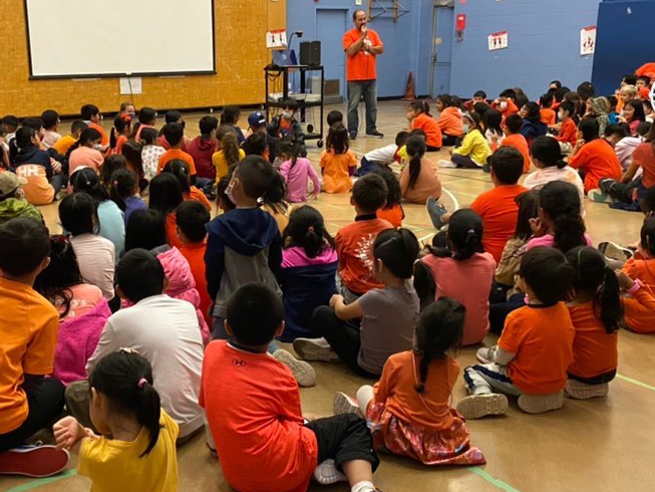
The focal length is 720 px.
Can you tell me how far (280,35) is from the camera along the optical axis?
510 inches

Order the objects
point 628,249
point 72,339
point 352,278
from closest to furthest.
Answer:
point 72,339, point 352,278, point 628,249

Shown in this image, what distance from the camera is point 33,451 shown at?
2539 millimetres

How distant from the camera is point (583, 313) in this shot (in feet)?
10.7

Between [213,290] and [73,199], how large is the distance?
91 cm

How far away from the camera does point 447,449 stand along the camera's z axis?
2738 mm

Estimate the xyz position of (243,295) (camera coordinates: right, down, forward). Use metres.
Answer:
(-0.27, 0.16, 2.29)

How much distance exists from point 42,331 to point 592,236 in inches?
185

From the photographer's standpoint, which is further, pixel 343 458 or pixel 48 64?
pixel 48 64

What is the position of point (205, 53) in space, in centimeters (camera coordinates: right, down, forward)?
(-236, -370, 1378)

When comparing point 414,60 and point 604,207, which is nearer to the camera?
point 604,207

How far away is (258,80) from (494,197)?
10.7 metres

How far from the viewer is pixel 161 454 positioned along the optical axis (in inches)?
76.8

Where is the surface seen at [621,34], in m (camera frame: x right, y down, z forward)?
(4.65, -3.36, 12.07)

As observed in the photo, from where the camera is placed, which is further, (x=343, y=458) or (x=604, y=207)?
(x=604, y=207)

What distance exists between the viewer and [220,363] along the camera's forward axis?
7.76 feet

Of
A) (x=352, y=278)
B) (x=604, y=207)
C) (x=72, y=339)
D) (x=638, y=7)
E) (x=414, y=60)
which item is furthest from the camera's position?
(x=414, y=60)

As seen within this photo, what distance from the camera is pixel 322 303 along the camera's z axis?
12.5 feet

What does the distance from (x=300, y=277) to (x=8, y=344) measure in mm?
1632

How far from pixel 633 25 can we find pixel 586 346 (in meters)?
10.2

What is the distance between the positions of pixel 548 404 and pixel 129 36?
38.1 feet

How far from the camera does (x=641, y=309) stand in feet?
13.1

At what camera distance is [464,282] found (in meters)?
3.61
